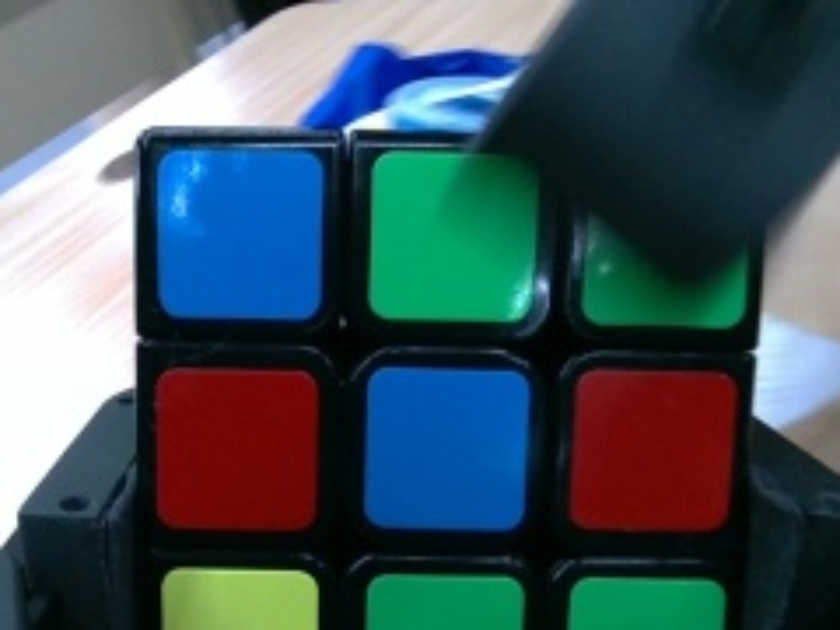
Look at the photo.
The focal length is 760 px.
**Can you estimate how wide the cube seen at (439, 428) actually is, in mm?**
17mm

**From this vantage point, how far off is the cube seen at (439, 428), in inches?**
3.1in

